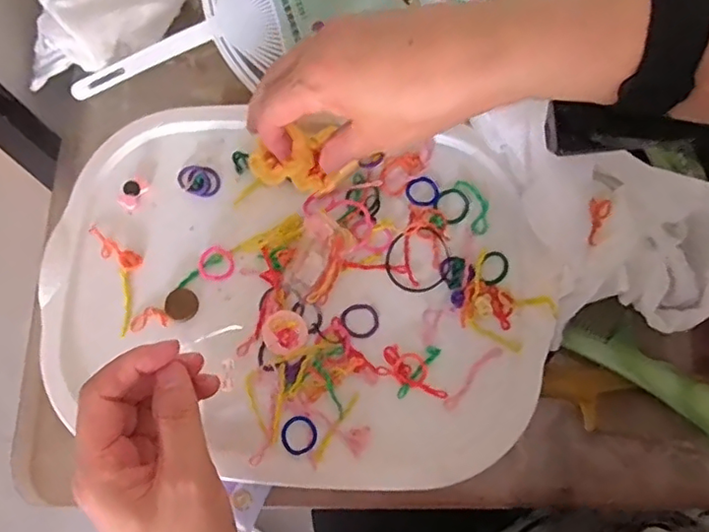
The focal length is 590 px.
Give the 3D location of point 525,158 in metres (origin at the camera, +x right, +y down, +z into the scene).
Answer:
(0.100, -0.063, 0.356)

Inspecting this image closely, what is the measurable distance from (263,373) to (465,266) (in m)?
0.14

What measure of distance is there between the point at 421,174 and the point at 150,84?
22.0 centimetres

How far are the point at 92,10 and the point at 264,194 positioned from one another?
189mm

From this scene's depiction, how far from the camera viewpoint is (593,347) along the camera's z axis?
1.255ft

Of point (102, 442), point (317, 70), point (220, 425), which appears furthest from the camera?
point (220, 425)

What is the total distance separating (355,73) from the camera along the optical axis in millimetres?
287

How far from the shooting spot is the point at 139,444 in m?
0.28

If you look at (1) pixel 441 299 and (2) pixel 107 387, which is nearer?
(2) pixel 107 387

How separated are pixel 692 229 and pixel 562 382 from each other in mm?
124

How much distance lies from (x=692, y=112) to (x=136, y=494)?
0.978ft

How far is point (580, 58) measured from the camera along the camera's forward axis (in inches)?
10.04

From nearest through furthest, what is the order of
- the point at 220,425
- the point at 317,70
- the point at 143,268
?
the point at 317,70, the point at 220,425, the point at 143,268

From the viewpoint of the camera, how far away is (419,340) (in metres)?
0.37

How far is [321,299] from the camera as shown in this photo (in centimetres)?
36.8

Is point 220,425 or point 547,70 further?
point 220,425

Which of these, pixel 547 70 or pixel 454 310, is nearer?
pixel 547 70

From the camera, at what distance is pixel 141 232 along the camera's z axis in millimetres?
384

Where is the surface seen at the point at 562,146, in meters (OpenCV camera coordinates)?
(0.110, -0.063, 0.322)

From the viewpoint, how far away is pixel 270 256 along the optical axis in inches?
14.69

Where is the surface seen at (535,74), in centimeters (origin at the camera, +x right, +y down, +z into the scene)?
(7.7, -8.2, 26.3)

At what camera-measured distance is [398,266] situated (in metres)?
0.38

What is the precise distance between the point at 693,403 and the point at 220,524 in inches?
11.64
